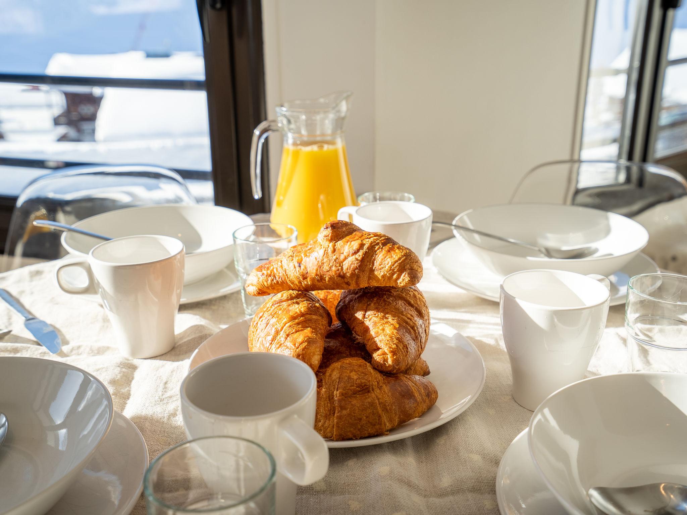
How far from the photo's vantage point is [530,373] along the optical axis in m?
0.50

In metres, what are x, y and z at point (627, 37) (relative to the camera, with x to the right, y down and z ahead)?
(1.02, -0.80, 2.07)

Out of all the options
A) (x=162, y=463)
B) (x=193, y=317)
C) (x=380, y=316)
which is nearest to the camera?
(x=162, y=463)

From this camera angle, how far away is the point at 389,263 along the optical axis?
51 cm

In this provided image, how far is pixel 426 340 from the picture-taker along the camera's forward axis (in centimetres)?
52

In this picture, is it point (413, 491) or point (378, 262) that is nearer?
point (413, 491)

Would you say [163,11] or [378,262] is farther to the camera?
[163,11]

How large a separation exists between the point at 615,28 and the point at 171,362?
1973 millimetres

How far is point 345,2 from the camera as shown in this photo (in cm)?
141

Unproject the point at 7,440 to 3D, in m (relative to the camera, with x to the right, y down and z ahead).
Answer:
(-0.24, 0.13, 0.42)

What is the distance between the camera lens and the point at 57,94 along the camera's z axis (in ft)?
6.13

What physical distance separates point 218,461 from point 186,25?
5.00ft

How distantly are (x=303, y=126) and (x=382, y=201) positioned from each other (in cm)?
17

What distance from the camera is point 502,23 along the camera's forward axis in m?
1.55

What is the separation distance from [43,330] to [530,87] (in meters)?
1.43

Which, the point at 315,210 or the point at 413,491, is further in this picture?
the point at 315,210

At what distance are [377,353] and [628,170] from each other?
1.18m

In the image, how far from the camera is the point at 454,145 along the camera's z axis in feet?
5.49

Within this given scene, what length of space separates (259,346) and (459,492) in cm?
20

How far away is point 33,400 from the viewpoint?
437 mm

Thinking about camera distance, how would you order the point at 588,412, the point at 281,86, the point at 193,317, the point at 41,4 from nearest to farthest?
the point at 588,412, the point at 193,317, the point at 281,86, the point at 41,4

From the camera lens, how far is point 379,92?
1.61 m

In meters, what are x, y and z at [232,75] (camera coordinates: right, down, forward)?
(-0.28, -0.46, 1.45)
